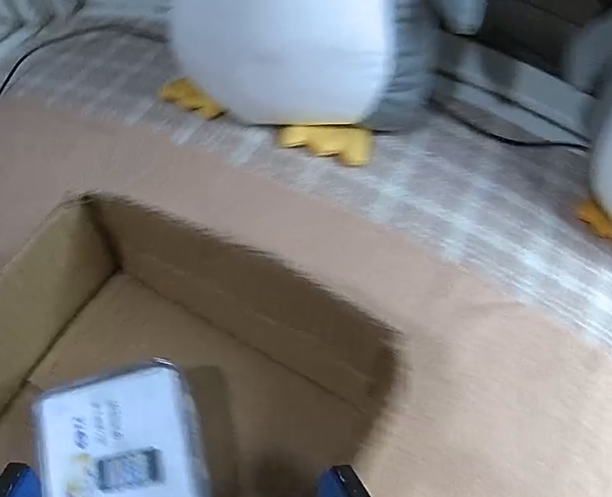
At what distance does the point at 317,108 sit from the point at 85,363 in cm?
20.3

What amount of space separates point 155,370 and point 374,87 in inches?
8.23

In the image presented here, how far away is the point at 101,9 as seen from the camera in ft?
1.53

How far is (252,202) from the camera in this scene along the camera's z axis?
290 millimetres

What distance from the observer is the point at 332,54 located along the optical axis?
0.27 metres

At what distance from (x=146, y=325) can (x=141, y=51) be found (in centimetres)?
29.4

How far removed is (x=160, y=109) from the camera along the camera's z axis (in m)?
0.35

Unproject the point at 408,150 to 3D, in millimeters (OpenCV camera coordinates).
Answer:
(71, -66, 321)

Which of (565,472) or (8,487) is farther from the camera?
(565,472)

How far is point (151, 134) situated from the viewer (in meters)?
0.33

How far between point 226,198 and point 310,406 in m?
0.14

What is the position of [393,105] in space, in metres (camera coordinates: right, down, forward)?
(0.059, -0.092, 0.302)

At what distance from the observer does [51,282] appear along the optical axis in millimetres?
213

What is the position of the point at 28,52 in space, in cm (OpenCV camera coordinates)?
(-27.6, -22.6, 43.4)

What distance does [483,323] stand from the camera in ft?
0.80

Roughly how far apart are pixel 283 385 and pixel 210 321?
0.05m

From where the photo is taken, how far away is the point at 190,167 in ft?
1.01

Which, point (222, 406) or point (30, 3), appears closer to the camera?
point (222, 406)

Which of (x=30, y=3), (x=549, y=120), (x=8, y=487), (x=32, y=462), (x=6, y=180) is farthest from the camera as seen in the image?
(x=30, y=3)

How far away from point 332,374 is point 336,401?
0.01 metres

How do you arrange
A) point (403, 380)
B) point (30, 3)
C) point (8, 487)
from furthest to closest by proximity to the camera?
1. point (30, 3)
2. point (403, 380)
3. point (8, 487)

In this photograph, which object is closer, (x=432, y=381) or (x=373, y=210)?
(x=432, y=381)

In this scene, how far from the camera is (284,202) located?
0.954 ft
